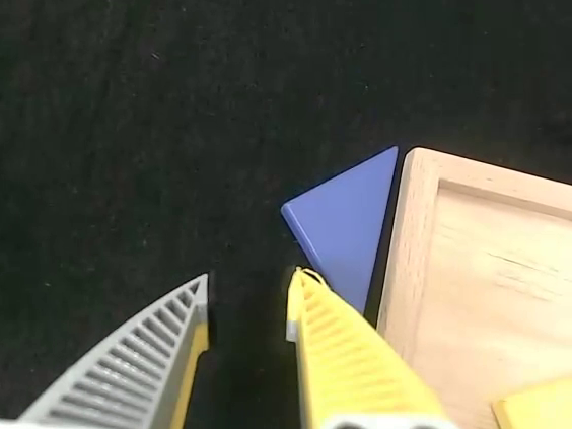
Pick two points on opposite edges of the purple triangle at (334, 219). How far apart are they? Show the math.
Physical size ≈ 3.5 cm
Edges: (281, 208), (382, 230)
Size in pixels = √((382 - 281)² + (230 - 208)²) = 103 px
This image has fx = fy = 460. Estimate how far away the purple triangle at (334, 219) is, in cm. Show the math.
Depth = focal length × physical size / size in pixels = 460 × 3.5 / 103 = 15.6 cm
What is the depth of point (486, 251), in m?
0.164
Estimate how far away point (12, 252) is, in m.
0.149
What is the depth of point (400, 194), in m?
0.166
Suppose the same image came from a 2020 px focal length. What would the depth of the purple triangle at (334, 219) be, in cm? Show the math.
Depth = focal length × physical size / size in pixels = 2020 × 3.5 / 103 = 68.6 cm
